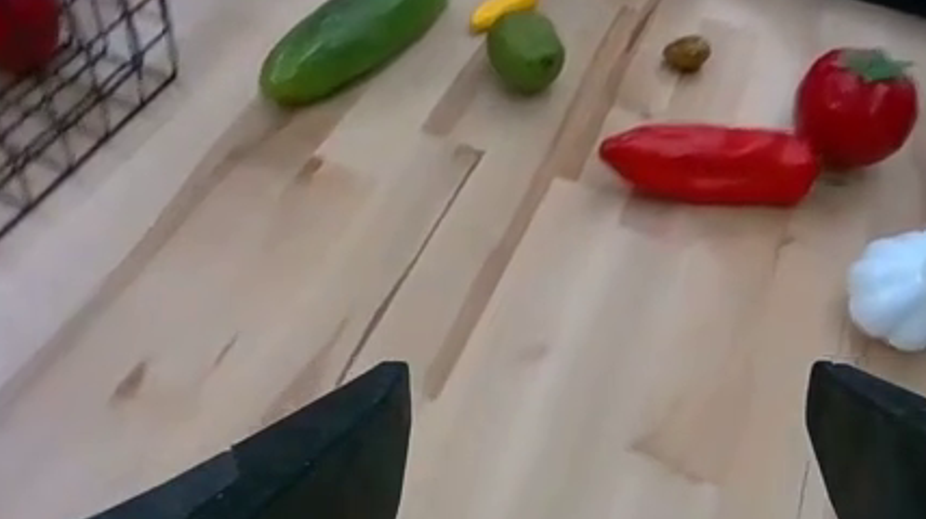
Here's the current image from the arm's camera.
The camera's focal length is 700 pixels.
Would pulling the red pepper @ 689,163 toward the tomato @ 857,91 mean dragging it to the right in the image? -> Yes
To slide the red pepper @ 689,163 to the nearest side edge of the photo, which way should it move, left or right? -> Right
